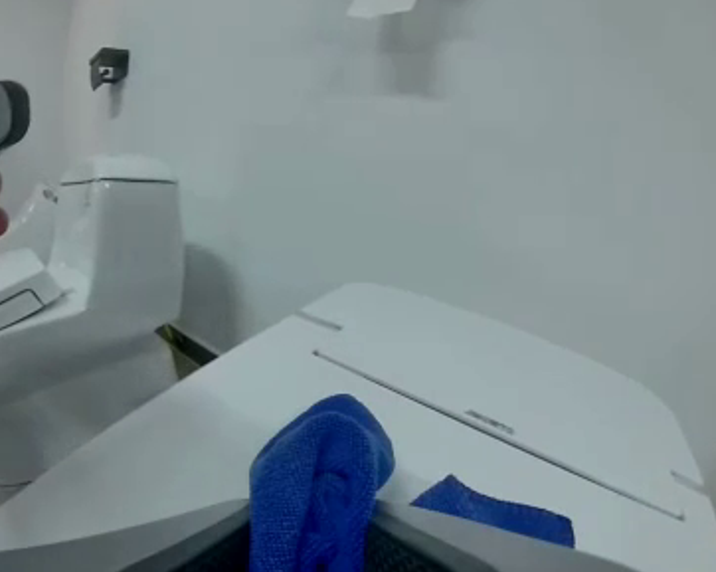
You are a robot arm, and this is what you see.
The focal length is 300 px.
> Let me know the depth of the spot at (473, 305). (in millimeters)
about 473 mm
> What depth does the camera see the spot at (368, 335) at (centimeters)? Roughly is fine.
about 26 cm
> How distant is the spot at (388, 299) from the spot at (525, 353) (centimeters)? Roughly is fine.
about 16 cm
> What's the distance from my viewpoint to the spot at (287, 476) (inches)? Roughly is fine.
about 3 in
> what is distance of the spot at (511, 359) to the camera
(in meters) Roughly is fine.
about 0.27 m
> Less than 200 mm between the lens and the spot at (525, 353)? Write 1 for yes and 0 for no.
0
